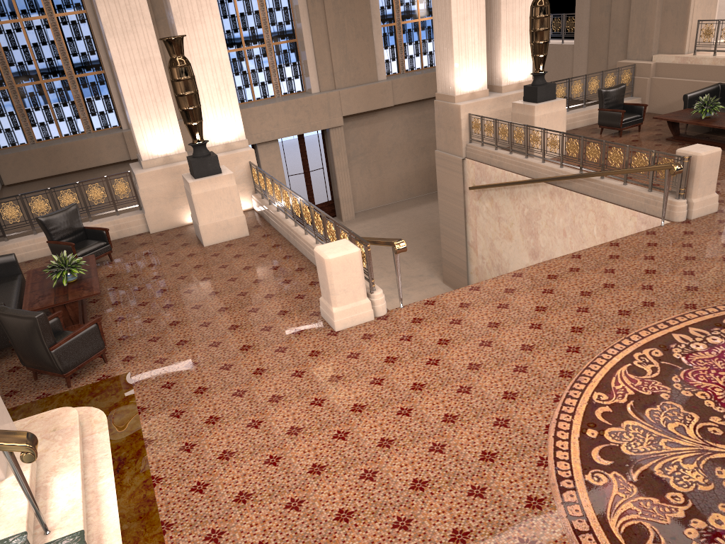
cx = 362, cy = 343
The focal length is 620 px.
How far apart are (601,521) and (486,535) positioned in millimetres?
715

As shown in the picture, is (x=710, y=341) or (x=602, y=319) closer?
(x=710, y=341)

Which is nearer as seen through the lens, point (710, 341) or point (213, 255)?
point (710, 341)

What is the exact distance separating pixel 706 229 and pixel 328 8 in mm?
12665

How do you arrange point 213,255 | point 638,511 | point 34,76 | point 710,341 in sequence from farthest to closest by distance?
point 34,76
point 213,255
point 710,341
point 638,511

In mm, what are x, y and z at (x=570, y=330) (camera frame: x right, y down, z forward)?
(1965, -125, 5899)

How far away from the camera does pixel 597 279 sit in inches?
266

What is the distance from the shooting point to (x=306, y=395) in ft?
18.0

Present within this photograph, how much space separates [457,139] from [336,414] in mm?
8333

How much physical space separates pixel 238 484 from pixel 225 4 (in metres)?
15.3

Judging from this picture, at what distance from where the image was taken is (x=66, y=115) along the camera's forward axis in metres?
15.6

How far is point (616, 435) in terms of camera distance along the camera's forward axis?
4.55 meters

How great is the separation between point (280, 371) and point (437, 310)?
1825 millimetres

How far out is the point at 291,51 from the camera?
56.2ft

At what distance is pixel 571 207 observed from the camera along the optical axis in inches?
375

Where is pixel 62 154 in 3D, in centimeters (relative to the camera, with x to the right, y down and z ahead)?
(-729, -460, 1516)

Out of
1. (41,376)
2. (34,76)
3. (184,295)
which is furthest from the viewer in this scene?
(34,76)

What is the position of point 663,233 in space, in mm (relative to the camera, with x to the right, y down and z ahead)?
(3670, -1346, 7617)

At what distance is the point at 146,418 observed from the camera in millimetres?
5496

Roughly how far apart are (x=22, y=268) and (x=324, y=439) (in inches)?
272

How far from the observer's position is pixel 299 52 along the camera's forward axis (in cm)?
1719

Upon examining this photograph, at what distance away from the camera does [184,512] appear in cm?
440
